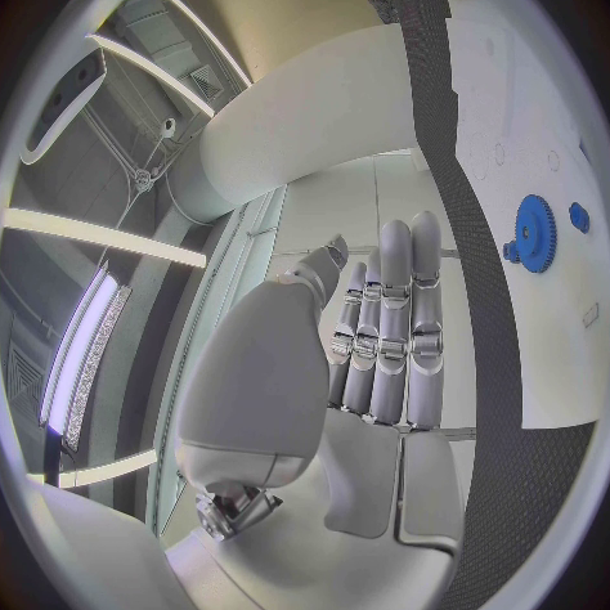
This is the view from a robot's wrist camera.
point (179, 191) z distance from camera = 4.3 ft
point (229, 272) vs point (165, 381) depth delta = 2.0 ft
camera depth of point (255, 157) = 3.4 ft
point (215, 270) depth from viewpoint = 5.6 ft
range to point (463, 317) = 2.4 ft
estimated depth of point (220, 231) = 5.7 ft
